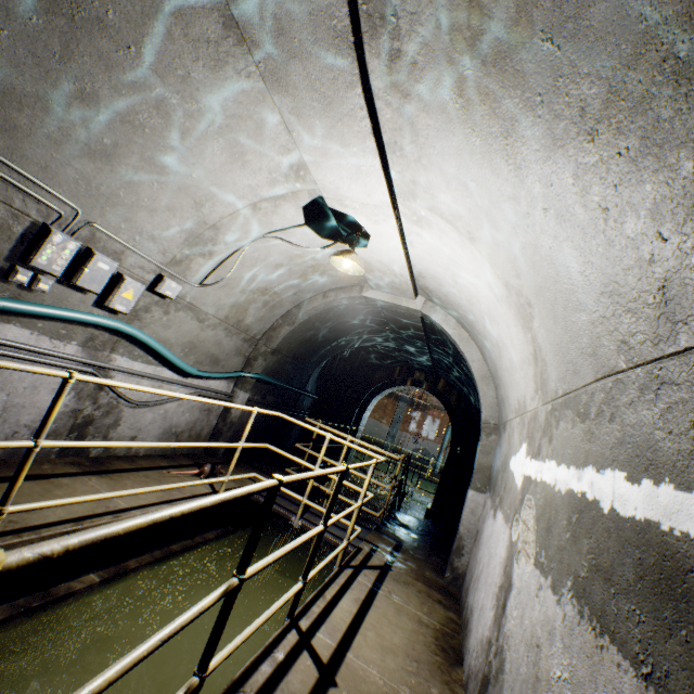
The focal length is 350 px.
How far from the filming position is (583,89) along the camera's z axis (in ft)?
4.30

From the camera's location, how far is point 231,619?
3.95m

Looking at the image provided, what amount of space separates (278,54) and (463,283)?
2.82m

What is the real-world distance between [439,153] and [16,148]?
323cm

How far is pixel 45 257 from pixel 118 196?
2.83 ft

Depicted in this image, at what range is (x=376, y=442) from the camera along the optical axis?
26094 millimetres

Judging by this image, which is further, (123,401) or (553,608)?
(123,401)

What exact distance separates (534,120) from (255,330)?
5.35m

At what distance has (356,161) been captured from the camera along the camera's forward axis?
3076 millimetres

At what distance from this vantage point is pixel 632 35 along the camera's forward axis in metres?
1.06

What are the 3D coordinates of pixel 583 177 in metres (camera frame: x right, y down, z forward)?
(1.01, -0.72, 1.48)

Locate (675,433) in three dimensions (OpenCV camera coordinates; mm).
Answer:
(979, 257, 1036)

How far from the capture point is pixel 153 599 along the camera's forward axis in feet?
12.5

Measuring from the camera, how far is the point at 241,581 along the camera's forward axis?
5.69ft

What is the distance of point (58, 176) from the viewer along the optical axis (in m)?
2.97

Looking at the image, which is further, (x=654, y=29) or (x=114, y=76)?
(x=114, y=76)

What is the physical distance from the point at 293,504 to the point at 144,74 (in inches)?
212

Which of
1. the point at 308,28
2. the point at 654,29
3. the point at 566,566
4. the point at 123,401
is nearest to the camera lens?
the point at 654,29

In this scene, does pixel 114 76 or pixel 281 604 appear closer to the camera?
pixel 281 604

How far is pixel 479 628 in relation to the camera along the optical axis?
283cm

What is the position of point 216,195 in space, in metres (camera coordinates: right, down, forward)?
(-1.45, -1.68, 3.86)

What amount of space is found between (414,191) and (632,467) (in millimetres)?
2815

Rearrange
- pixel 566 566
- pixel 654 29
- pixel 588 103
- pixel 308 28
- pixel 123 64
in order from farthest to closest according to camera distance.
pixel 123 64 > pixel 308 28 > pixel 566 566 > pixel 588 103 > pixel 654 29
